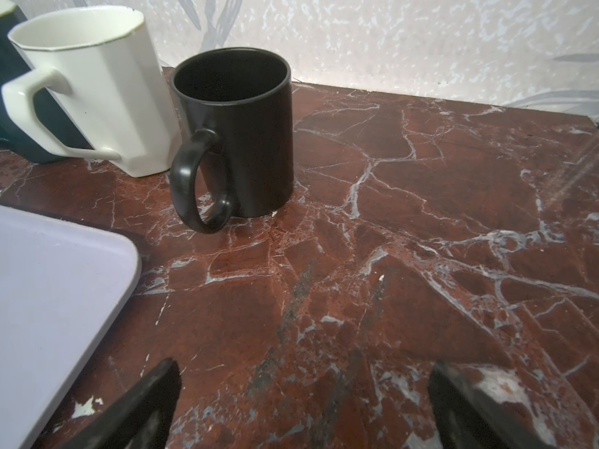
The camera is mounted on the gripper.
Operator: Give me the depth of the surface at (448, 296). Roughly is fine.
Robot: 178 millimeters
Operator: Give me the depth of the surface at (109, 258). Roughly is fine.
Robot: 194 millimeters
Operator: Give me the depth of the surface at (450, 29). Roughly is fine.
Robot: 328 millimeters
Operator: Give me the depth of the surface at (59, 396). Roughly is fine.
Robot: 134 millimeters
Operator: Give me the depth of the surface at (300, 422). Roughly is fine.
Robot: 136 millimeters
